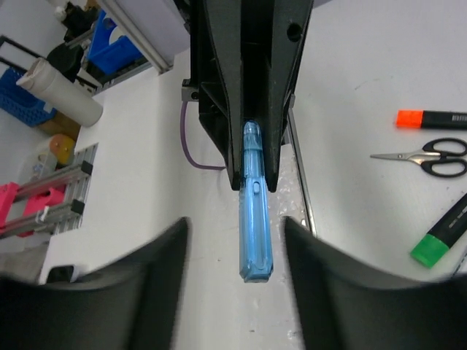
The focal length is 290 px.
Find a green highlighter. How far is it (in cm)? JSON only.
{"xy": [449, 229], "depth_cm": 33.0}
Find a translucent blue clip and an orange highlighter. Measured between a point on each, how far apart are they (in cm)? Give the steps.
Translucent blue clip: pixel (255, 232), depth ≈ 12.0 cm
Orange highlighter: pixel (419, 119), depth ≈ 40.1 cm
Offset in the image plane ≈ 26.9 cm
Depth offset = 40.1 − 12.0 = 28.1 cm
Total distance = √(offset in the image plane² + depth offset²) = √(26.9² + 28.1²) = 38.9 cm
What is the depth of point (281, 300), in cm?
38.7
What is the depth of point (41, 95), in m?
0.696
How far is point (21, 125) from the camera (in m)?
2.177
